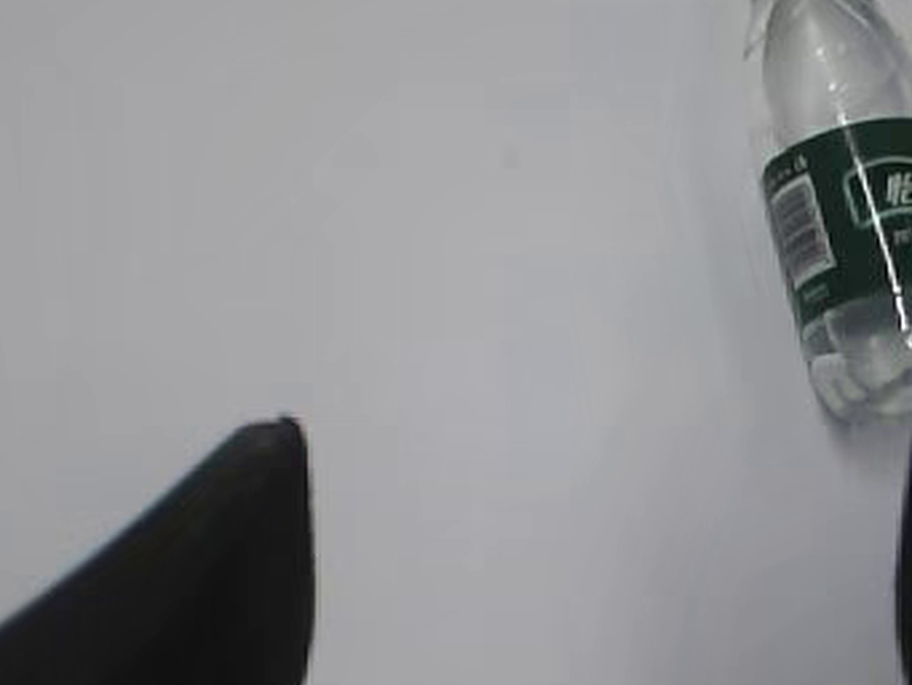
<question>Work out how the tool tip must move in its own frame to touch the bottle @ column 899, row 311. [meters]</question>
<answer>Move 0.091 meters to the right, 0.100 meters down and 0.240 meters forward.</answer>
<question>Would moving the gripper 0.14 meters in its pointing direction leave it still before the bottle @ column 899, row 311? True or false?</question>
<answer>True.</answer>
